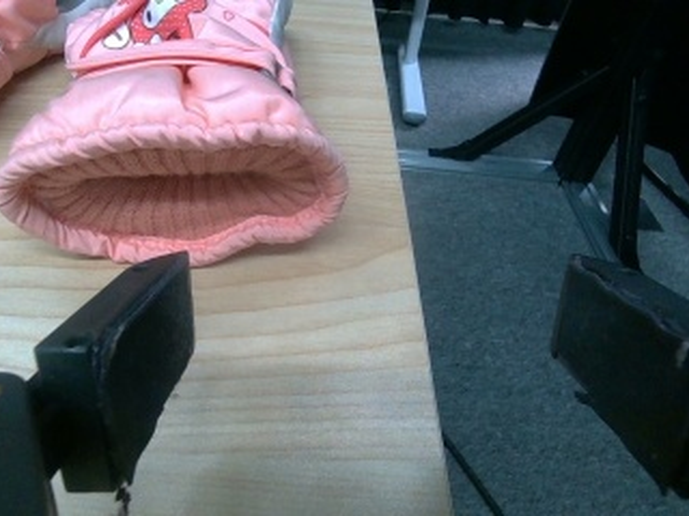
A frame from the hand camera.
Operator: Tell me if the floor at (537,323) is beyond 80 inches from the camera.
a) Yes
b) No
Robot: b
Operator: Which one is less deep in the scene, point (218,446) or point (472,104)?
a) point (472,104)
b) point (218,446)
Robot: b
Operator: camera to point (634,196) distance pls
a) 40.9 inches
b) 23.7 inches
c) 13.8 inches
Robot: a
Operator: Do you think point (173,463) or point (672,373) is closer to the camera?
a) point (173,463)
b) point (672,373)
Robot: b
